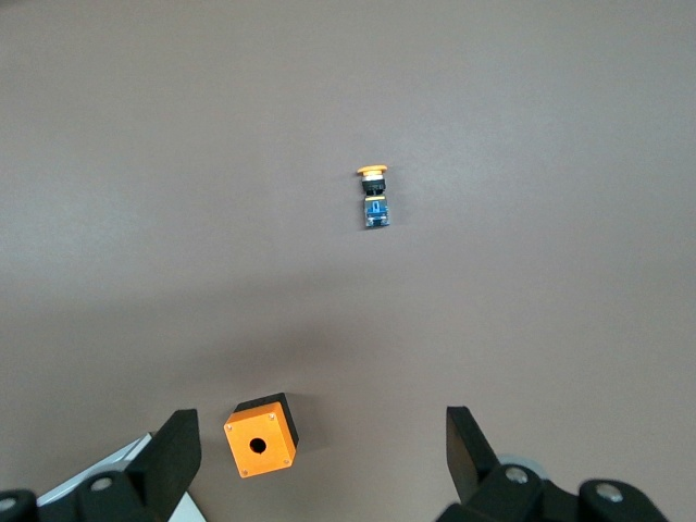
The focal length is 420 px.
delta to the orange-yellow capped button located at (374, 196) (gripper frame) (millimeters) = right by 45; up by 100; forward by 385
